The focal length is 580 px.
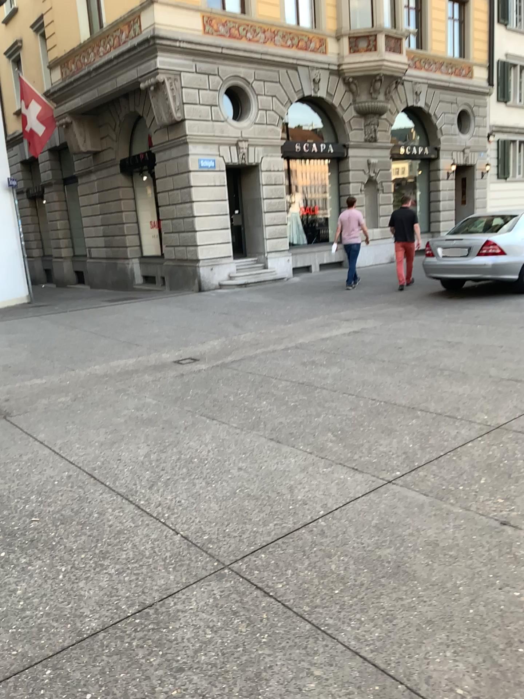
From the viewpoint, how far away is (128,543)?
2.78 m

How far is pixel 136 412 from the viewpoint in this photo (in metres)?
4.88

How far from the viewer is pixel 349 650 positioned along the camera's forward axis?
198cm

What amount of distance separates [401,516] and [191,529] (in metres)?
1.03

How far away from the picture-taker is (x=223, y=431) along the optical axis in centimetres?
426

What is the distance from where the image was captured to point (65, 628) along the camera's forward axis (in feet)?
7.32

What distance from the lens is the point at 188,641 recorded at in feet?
6.87

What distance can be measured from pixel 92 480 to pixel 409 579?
204 cm

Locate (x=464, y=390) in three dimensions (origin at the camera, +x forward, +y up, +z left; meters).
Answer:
(4.68, -0.35, -1.61)

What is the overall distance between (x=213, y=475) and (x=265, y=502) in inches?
20.3

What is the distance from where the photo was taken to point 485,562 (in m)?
2.40

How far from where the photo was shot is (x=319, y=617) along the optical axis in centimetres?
215

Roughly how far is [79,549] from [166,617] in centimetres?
75

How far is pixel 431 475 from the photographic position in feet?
10.7

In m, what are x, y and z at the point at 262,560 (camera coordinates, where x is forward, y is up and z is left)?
(2.55, -0.93, 0.00)

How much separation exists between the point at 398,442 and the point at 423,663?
196 centimetres

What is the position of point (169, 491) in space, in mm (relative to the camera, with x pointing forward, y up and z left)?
(3312, -819, 534)
